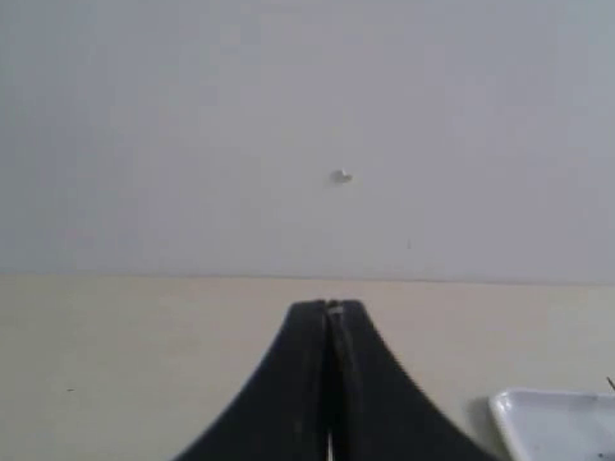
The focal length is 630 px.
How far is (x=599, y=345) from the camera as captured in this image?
2.102 feet

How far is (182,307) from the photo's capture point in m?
0.638

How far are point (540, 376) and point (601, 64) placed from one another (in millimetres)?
342

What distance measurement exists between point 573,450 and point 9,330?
18.75 inches

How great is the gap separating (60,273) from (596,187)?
0.606m

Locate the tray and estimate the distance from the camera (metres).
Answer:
[551, 427], 0.510 metres

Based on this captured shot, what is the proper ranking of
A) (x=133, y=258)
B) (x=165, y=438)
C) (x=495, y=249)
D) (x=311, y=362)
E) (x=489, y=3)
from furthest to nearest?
(x=495, y=249), (x=133, y=258), (x=489, y=3), (x=165, y=438), (x=311, y=362)

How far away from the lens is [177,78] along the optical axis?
61.5 centimetres

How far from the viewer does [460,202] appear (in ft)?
2.336

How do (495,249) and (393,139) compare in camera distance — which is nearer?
(393,139)

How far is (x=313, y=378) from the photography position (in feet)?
0.294

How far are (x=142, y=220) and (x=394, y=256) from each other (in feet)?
0.929

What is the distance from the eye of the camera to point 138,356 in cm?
55.2

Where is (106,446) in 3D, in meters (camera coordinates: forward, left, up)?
(0.451, 0.137, -0.147)

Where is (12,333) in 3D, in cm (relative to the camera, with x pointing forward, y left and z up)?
(56.8, 25.7, -8.9)

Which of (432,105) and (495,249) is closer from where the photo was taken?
(432,105)

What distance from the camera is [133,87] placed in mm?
612

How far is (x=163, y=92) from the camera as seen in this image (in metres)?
0.618
